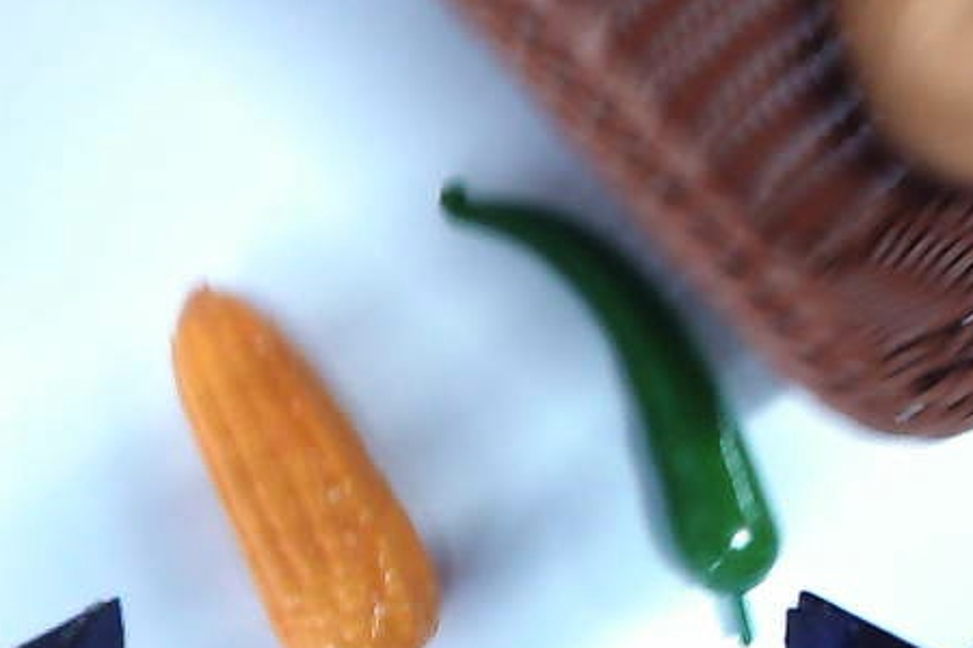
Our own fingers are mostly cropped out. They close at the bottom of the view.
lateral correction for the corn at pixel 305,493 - left
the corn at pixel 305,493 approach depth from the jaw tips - 14 centimetres
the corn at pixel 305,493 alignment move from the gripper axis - left 4 centimetres and down 4 centimetres
